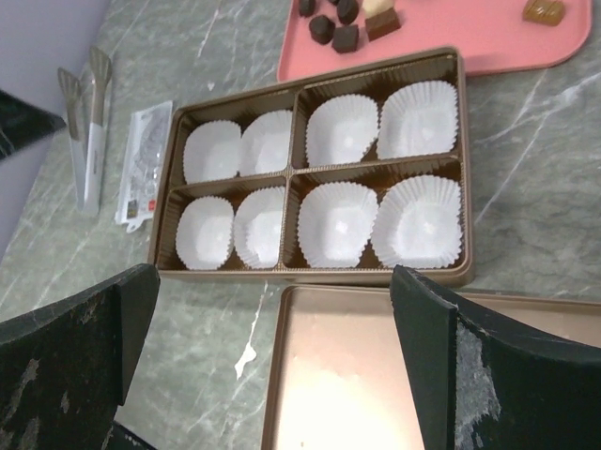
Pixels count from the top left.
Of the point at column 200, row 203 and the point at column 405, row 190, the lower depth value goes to the point at column 405, row 190.
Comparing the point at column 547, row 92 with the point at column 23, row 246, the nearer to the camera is the point at column 547, row 92.
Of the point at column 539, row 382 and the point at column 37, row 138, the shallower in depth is the point at column 539, row 382.
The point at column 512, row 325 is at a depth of 0.089 metres.
